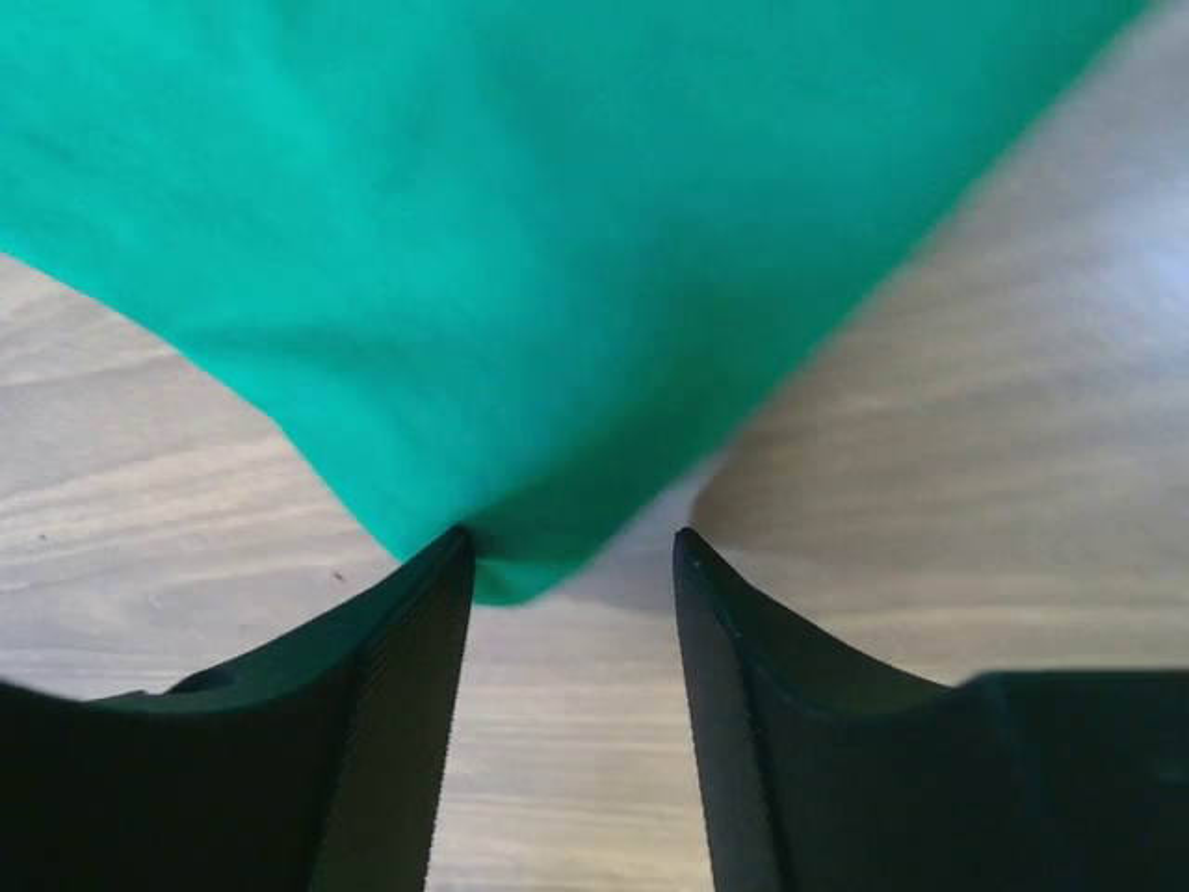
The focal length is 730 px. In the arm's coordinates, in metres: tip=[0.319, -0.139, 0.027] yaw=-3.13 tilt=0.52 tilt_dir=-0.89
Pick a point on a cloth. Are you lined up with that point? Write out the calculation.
Cloth: at (506, 249)
Spot straight below the gripper: (587, 512)
Error right in the picture ~ -0.013 m
Error up in the picture ~ 0.055 m
Picture right, in the arm's axes = (cos(yaw), sin(yaw)) = (cos(-3.13), sin(-3.13)) = (-1.000, -0.012)
Picture up, in the arm's axes = (-sin(yaw), cos(yaw)) = (0.012, -1.000)
Move = error right * picture right + error up * picture up = -0.013 * (-1.000, -0.012) + 0.055 * (0.012, -1.000) = (0.014, -0.055) m
Target = tip + move = (0.319, -0.139) + (0.014, -0.055) = (0.333, -0.194) m
Distance to move = sqrt(0.014**2 + (-0.055)**2) = 0.057 m
Lined up (within 0.02 m)? 0.057 >= 0.02, so no
